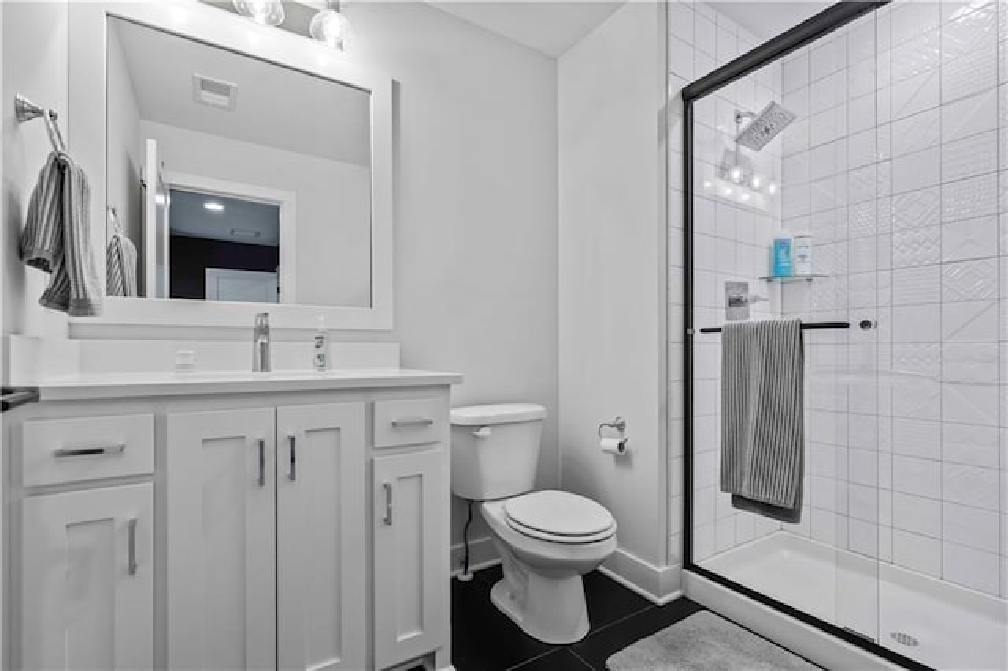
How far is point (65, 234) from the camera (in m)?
1.11
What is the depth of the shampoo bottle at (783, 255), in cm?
189.7
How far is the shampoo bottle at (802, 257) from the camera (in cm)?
180.9
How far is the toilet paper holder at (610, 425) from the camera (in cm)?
208.5
